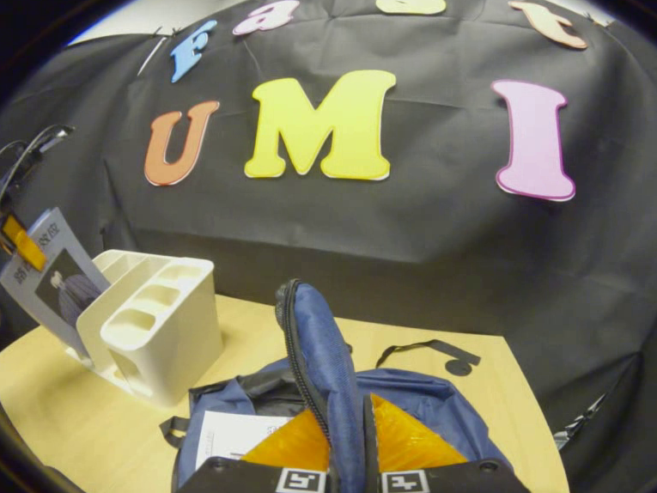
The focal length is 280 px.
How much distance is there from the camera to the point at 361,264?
1.941 feet

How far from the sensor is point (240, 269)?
0.72 m

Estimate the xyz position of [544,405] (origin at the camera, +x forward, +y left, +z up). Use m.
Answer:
(0.469, -0.583, -0.454)

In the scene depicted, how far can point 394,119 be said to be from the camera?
1.728 feet

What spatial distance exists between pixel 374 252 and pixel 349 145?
10.52 inches

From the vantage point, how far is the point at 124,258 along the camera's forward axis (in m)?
0.54

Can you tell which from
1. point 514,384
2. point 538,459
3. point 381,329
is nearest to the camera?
point 538,459

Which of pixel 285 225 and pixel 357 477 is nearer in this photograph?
pixel 357 477

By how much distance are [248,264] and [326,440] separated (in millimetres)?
653

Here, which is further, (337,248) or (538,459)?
(337,248)

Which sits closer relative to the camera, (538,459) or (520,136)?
(538,459)

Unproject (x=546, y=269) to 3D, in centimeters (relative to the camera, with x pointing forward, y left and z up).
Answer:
(44.9, -43.9, -3.0)

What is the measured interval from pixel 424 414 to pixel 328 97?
0.71 meters

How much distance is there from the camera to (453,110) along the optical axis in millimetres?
473

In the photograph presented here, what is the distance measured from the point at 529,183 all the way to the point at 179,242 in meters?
0.90

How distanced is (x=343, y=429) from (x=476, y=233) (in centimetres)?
51.3

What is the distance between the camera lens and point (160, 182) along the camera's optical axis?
74.6cm

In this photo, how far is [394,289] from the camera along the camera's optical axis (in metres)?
0.58

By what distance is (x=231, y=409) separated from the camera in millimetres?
302

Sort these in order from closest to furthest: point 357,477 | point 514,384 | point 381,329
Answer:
point 357,477 → point 514,384 → point 381,329

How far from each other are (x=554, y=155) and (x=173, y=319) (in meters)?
0.72

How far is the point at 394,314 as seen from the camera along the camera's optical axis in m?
0.60

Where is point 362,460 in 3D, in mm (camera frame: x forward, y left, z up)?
(66, -10, -78)
